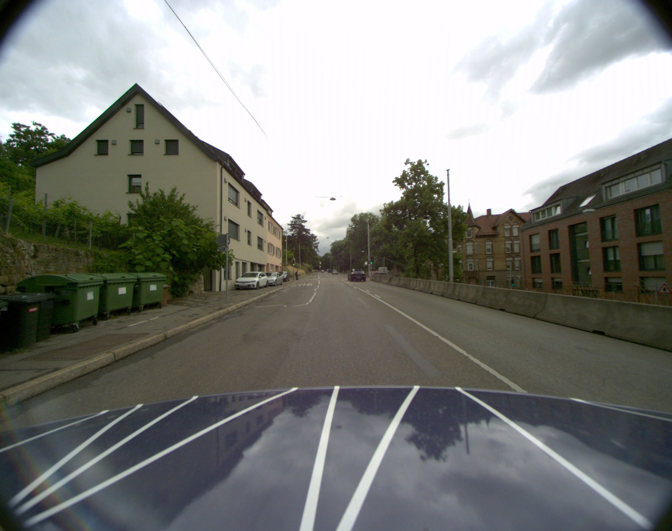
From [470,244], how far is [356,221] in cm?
2403

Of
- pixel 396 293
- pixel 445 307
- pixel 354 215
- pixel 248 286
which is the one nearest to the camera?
pixel 445 307

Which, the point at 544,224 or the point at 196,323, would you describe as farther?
the point at 544,224

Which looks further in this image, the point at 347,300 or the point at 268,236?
the point at 268,236

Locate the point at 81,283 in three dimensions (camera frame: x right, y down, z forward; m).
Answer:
(-6.64, 0.39, 6.11)

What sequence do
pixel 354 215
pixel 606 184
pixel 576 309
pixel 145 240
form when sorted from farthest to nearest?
pixel 354 215
pixel 606 184
pixel 145 240
pixel 576 309

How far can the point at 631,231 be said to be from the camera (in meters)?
19.6

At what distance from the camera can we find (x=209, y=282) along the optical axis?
16278 mm

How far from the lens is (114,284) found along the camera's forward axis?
24.6 feet

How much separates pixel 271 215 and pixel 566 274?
122 ft

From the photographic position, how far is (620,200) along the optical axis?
20.3 metres

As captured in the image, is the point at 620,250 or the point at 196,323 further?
the point at 620,250

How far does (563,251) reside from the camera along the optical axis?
2581cm

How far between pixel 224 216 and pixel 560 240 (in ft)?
112

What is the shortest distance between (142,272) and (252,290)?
10022 millimetres

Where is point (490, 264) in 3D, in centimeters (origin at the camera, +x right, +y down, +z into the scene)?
(2909, -67, 4480)

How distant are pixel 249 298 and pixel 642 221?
101ft

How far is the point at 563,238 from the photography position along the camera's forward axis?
25.8 metres

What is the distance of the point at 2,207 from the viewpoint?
22.5ft

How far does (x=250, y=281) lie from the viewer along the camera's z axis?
59.4ft

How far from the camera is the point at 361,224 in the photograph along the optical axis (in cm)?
5464

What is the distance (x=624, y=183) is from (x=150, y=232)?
118 ft

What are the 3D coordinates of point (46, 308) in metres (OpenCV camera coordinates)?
(-6.53, 0.90, 5.31)
